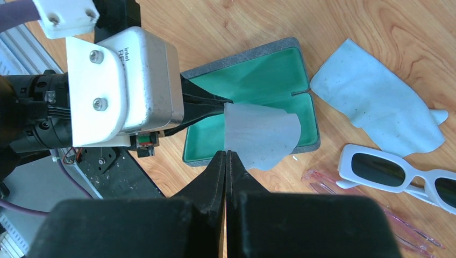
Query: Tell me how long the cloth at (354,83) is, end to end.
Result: 13.7 cm
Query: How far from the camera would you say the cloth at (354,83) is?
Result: 24.1 cm
